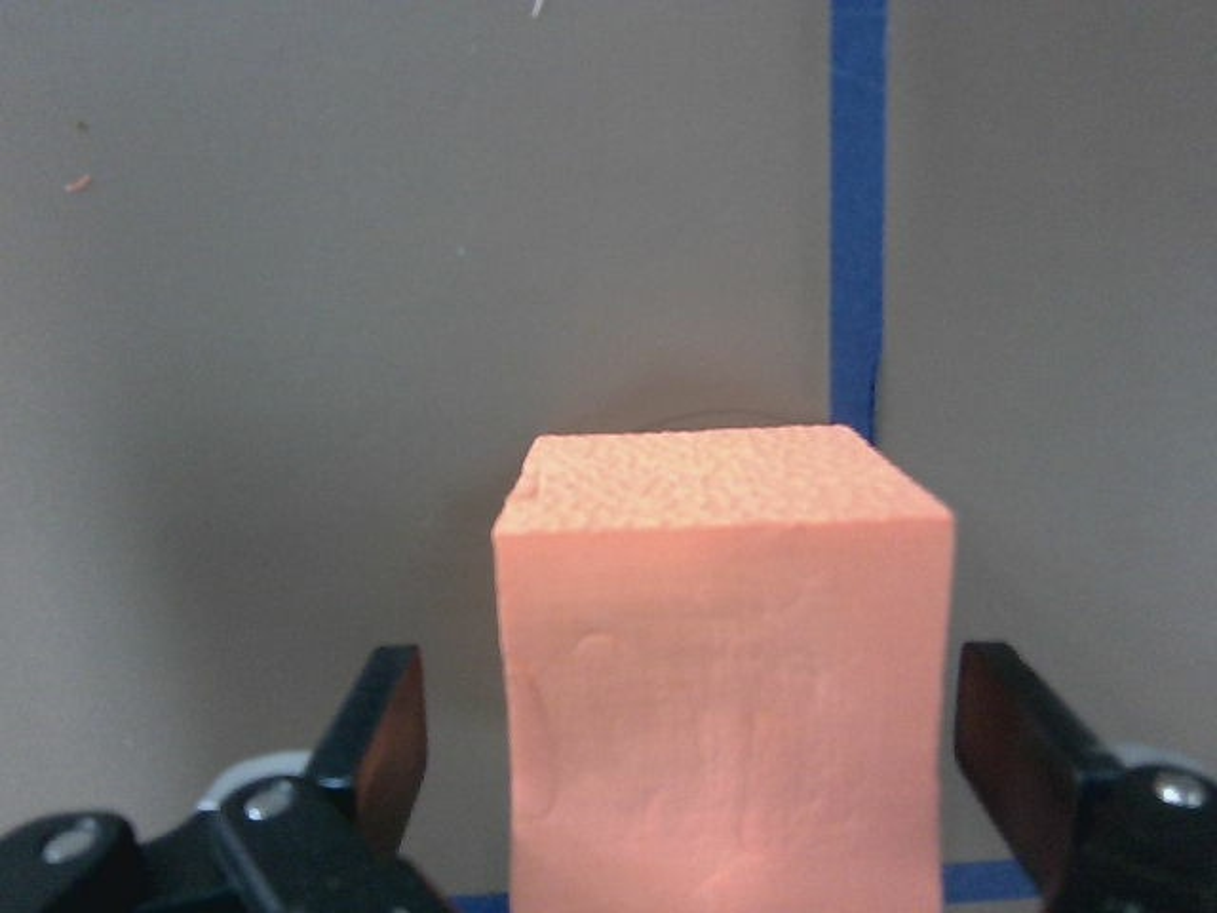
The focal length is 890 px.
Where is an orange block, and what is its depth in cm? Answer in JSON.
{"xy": [723, 666], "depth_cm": 11.8}
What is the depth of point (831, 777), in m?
0.121
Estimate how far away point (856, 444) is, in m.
0.162
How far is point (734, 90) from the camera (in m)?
0.162
